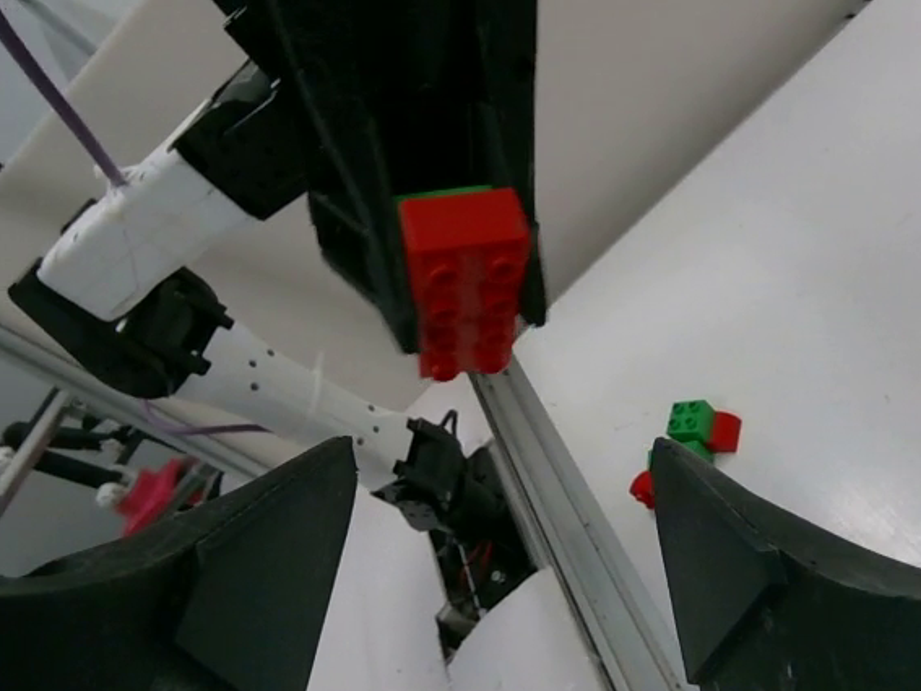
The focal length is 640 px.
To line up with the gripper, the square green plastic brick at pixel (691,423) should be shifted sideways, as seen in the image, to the left.
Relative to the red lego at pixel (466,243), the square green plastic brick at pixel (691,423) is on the right in the image.
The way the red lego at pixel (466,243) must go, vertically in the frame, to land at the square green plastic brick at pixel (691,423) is down.
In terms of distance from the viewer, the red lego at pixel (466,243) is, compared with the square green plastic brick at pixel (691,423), closer.
